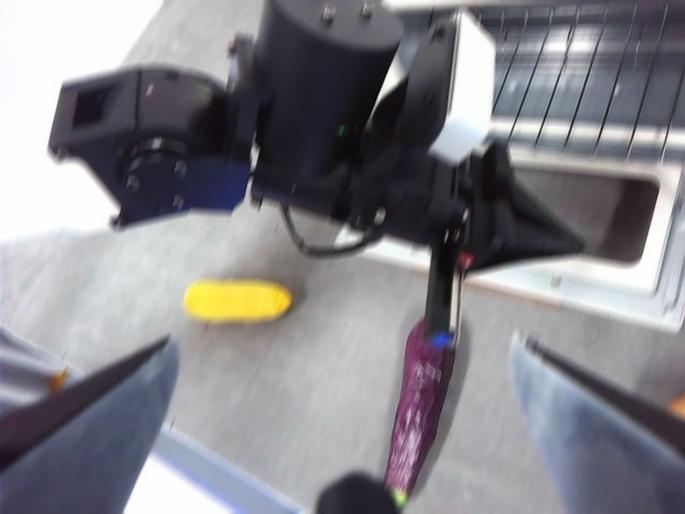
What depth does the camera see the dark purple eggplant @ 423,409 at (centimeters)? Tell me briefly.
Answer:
38.8 cm, roughly.
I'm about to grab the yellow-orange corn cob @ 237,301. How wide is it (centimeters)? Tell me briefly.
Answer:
Around 4.0 cm across.
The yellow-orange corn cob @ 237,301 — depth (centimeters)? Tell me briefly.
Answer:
Somewhere near 51.0 cm.
